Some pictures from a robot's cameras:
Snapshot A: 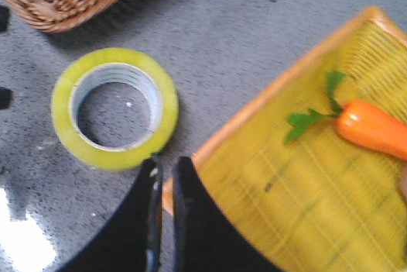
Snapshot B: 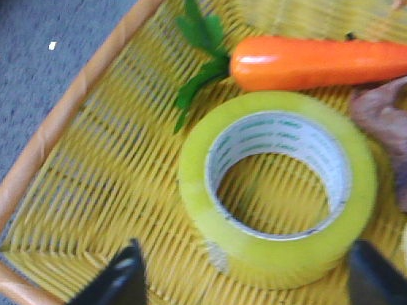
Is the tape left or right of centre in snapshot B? right
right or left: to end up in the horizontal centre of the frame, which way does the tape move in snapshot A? right
